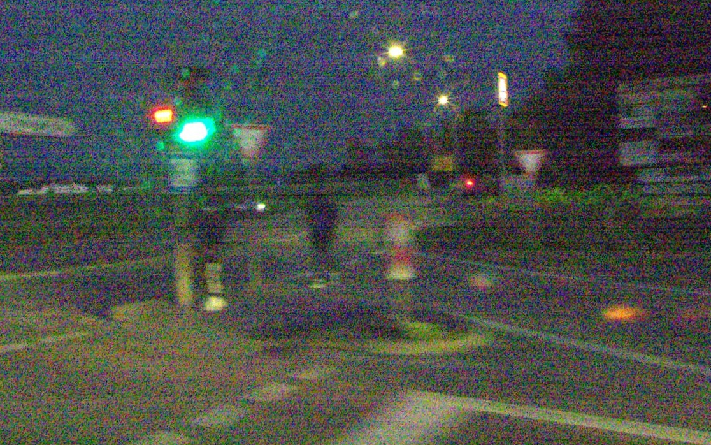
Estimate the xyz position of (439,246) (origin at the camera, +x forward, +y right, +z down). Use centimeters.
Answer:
(1946, 258, 70)

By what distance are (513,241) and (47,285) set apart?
1256cm

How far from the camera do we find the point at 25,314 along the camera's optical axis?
366 inches

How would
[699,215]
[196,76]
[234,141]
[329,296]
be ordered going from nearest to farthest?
[196,76] < [329,296] < [234,141] < [699,215]

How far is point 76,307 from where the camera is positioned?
9.92m

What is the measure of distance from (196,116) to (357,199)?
54.9 m

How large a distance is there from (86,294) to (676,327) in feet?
31.8

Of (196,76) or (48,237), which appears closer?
(196,76)

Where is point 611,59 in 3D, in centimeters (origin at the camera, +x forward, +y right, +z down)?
(2533, 1021, -627)

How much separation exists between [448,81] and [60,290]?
63.9ft

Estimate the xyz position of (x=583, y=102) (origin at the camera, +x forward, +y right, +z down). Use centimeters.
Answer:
(2436, 873, -444)

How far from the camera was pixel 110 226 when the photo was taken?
32.9 meters

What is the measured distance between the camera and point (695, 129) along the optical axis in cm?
2259

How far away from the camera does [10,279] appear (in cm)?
1374

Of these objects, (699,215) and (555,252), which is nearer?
(555,252)

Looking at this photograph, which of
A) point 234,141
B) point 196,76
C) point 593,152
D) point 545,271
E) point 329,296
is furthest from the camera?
point 593,152

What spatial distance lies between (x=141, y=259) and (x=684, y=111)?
753 inches

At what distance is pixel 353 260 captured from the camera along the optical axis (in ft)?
56.1

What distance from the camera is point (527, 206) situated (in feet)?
86.2

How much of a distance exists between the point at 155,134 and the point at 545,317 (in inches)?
238

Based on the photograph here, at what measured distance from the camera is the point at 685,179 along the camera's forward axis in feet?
74.9

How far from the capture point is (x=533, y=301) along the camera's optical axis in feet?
32.4

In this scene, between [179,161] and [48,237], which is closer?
[179,161]
